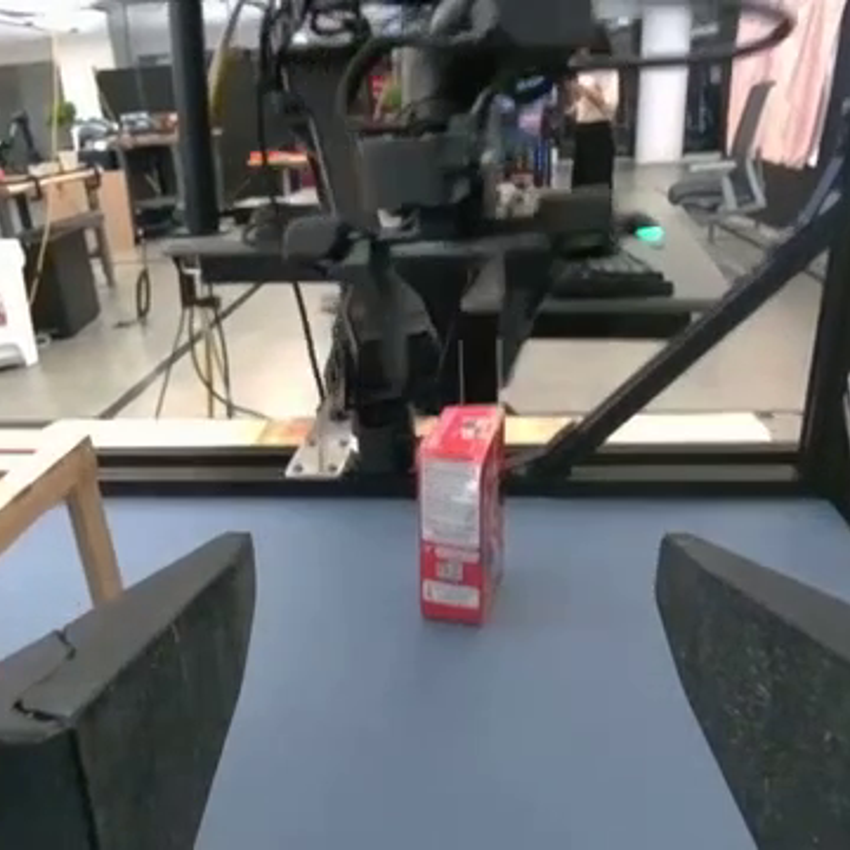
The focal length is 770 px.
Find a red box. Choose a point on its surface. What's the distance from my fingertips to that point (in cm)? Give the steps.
Where the fingertips would meet: pixel (460, 566), depth ≈ 11.0 cm
Red box: pixel (463, 445), depth ≈ 45.8 cm
Ahead = object depth - fingertip depth = 45.8 - 11.0 = 34.8 cm
Right of the fingertips ≈ 3.4 cm
Down from the fingertips ≈ -1.1 cm
Distance = sqrt(ahead^2 + right^2 + down^2) = sqrt(34.8^2 + 3.4^2 + (-1.1)^2) = 35.0 cm
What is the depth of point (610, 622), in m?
0.485
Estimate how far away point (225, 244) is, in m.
1.080
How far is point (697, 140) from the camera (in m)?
5.097
